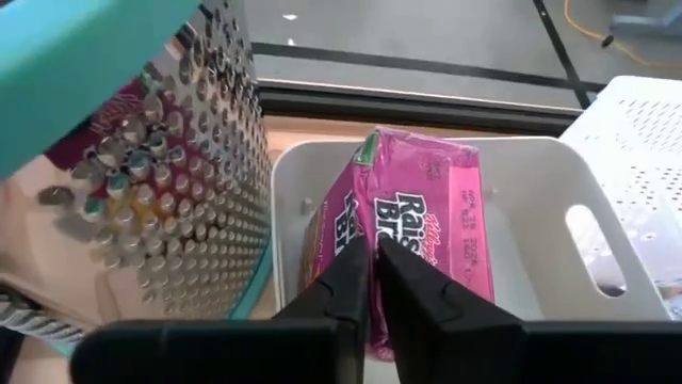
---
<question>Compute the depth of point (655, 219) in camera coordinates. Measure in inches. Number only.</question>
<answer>8.3</answer>
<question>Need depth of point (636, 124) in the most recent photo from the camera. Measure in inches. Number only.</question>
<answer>11.6</answer>
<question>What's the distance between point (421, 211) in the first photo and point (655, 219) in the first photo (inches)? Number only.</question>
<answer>7.6</answer>
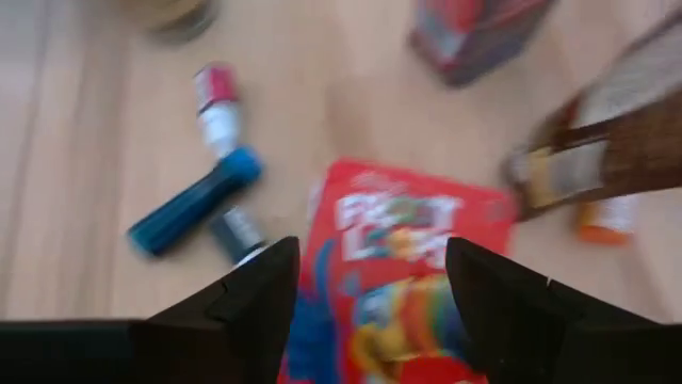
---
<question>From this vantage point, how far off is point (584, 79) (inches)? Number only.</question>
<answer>7.6</answer>
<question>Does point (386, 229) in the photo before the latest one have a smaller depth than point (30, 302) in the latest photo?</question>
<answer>Yes</answer>
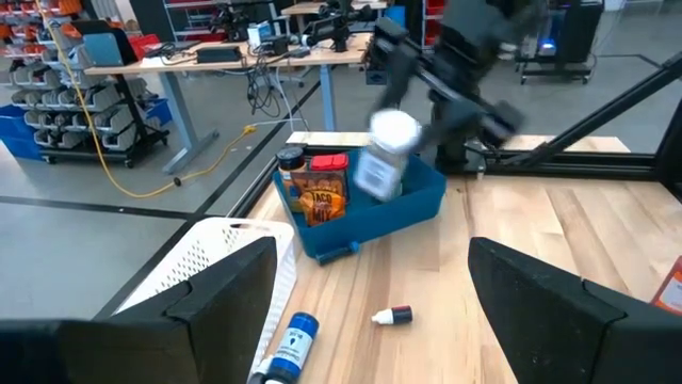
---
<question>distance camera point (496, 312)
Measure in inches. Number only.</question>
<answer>3.6</answer>
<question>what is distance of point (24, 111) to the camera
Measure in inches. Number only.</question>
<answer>108.2</answer>
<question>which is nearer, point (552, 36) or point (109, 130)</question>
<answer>point (109, 130)</answer>
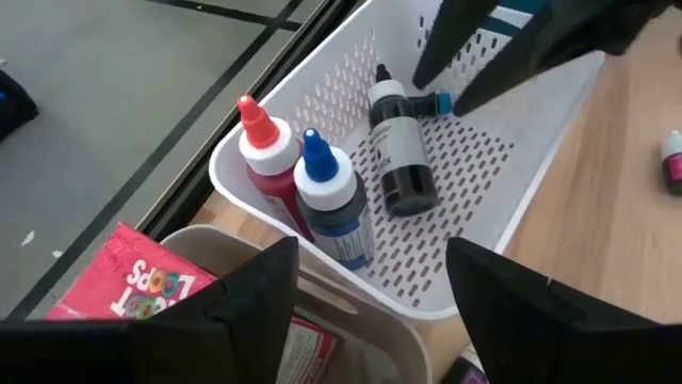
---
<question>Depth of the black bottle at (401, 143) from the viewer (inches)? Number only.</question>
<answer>9.4</answer>
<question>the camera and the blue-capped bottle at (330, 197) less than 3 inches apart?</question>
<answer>No</answer>
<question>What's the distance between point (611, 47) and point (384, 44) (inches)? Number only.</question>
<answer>6.4</answer>
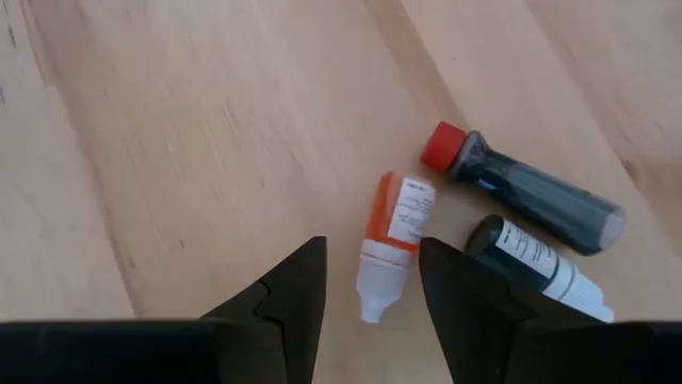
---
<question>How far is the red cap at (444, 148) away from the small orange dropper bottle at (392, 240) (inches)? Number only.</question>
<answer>1.4</answer>
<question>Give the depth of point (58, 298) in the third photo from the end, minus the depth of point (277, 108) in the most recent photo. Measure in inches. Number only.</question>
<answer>59.2</answer>
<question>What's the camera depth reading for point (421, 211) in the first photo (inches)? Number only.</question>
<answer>4.4</answer>
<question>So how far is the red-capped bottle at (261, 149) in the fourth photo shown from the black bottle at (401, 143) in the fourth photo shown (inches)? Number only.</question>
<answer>4.4</answer>
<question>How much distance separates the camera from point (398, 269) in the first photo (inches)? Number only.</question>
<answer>3.2</answer>
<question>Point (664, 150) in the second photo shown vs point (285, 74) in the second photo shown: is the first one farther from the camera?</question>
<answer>No</answer>
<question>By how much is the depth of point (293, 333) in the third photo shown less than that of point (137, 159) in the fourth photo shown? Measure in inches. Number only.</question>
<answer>42.3</answer>
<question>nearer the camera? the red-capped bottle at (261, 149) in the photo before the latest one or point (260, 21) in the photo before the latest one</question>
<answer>red-capped bottle at (261, 149) in the photo before the latest one</answer>
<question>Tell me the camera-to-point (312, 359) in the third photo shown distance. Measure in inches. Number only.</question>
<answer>15.4</answer>
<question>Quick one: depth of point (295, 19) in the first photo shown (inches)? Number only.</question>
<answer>62.6</answer>
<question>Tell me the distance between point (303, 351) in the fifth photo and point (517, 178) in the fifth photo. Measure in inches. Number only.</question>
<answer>3.4</answer>
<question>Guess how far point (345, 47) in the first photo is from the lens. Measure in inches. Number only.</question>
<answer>61.7</answer>
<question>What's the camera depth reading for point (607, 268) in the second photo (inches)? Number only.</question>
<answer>6.4</answer>
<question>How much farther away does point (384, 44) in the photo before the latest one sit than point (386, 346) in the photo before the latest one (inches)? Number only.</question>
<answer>3.5</answer>
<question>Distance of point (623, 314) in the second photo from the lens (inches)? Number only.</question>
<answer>2.4</answer>
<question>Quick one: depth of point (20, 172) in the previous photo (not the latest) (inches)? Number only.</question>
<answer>59.1</answer>
